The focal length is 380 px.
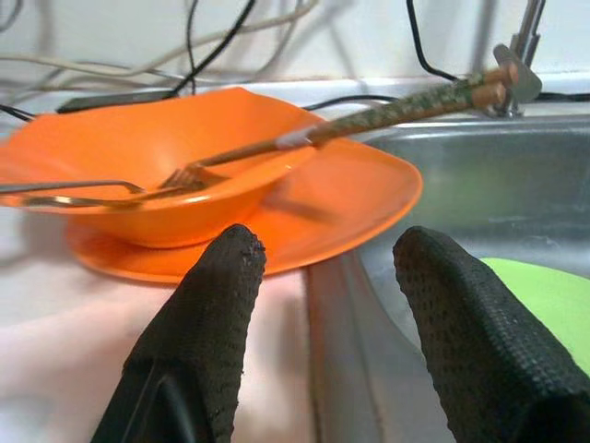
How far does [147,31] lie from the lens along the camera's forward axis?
444 millimetres

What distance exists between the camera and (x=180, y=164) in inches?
11.31

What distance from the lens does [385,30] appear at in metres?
0.462

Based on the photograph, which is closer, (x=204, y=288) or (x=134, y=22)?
(x=204, y=288)

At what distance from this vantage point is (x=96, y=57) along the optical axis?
1.500 feet

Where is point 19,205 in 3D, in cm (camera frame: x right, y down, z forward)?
(-10.9, -0.6, 14.6)

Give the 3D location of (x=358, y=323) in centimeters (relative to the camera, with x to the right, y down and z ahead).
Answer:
(2.9, 4.8, 17.7)

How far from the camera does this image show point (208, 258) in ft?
0.281

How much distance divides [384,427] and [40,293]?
0.191 meters

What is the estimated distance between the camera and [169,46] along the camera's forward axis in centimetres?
45.0

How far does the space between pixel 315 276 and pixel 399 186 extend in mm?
90

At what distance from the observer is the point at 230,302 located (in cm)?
7.6

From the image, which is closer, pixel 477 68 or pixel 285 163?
pixel 285 163

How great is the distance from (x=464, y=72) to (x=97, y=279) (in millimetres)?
492

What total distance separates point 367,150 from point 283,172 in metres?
0.149

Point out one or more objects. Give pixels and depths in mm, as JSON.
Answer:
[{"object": "fork", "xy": [176, 175], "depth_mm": 280}]

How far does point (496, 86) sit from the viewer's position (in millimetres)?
122

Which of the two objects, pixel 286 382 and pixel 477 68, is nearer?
pixel 286 382
